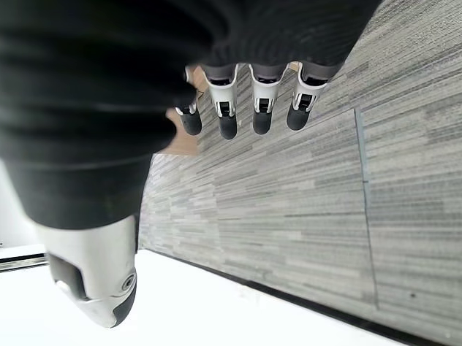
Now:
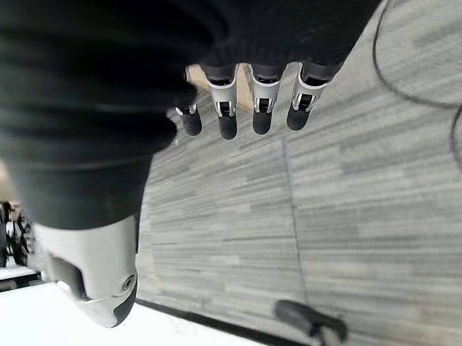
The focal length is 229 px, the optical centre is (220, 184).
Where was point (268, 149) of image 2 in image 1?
[337, 121]
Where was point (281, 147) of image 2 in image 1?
[352, 118]
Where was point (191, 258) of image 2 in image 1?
[253, 232]
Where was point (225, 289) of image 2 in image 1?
[286, 262]
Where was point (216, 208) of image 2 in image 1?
[279, 185]
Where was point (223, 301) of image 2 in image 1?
[285, 275]
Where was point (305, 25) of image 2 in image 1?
on the gripper
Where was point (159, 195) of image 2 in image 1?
[224, 174]
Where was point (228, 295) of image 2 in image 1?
[290, 269]
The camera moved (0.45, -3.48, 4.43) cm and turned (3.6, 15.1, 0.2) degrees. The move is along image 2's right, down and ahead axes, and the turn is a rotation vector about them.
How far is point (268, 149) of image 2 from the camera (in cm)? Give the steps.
Match in image 1: (337, 121)
Lens distortion: small
Without the rotation = (337, 121) rotated by (-3.6, -15.1, -0.2) degrees = (267, 141)
Parallax in y = 141 - 149 = -8 px, too small to triangulate
Depth by eye ≈ 77.1 cm
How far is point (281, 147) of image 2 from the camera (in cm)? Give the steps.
Match in image 1: (352, 118)
Lens distortion: small
Without the rotation = (352, 118) rotated by (-3.6, -15.1, -0.2) degrees = (279, 139)
Parallax in y = 139 - 147 = -8 px, too small to triangulate
Depth by eye ≈ 74.0 cm
